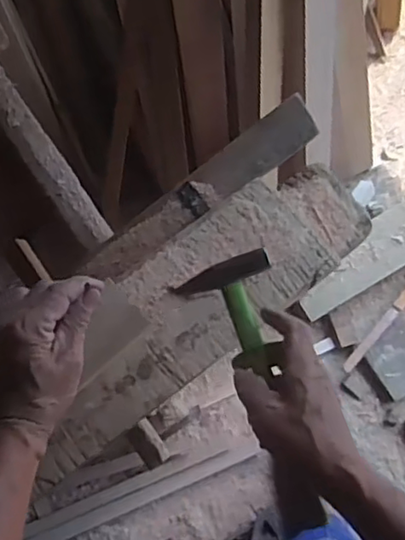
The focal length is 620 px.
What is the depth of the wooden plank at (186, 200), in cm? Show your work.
Edge pixels: (94, 278), (309, 111)
True span: about 33.5 cm
Apparent span = sqrt((309 - 94)^2 + (278 - 111)^2) = 272 px
Distance from the camera = focal length * true span / apparent span = 620 * 33.5 / 272 = 76.4 cm
